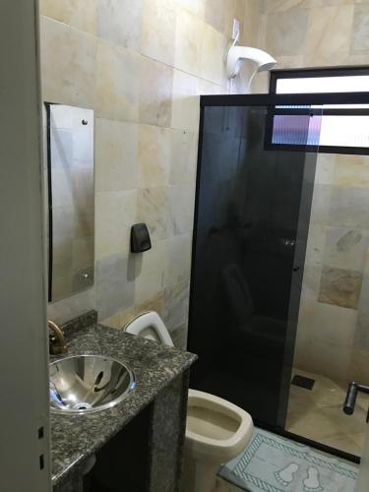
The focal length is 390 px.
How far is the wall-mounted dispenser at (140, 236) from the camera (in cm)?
185.3
